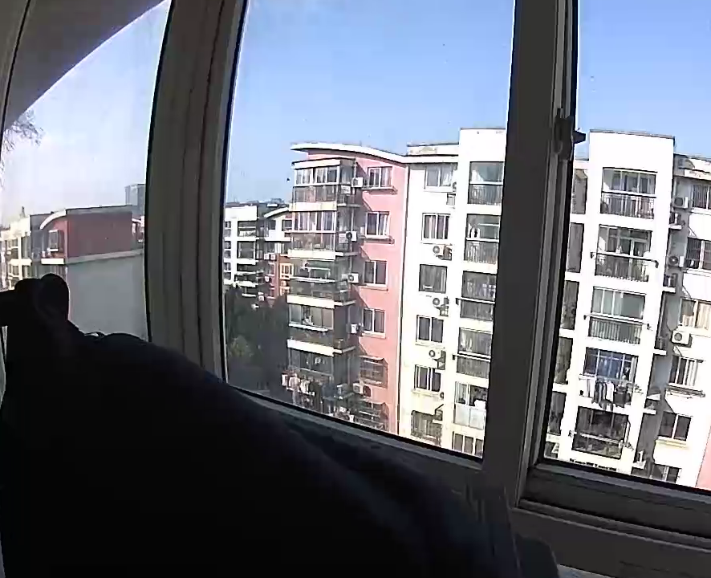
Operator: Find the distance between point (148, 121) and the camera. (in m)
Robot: Approx. 0.965 m.
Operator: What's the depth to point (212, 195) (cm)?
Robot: Approx. 94.6 cm.
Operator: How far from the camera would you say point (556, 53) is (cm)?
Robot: Approx. 52.4 cm.
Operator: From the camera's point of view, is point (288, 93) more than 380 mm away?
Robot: Yes.
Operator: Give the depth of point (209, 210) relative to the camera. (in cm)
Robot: Approx. 95.5 cm.
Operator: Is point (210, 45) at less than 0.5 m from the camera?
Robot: No.
